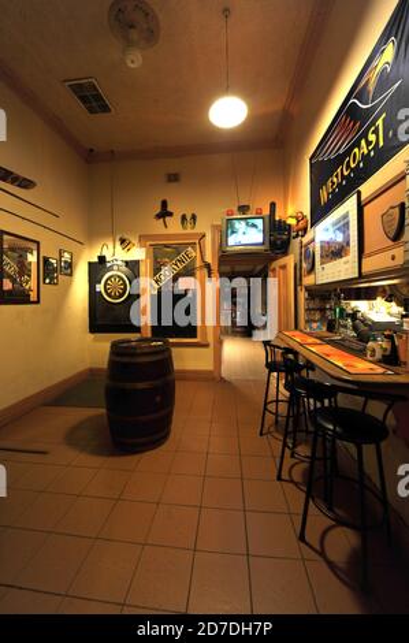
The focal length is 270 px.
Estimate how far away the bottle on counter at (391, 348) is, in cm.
152.0
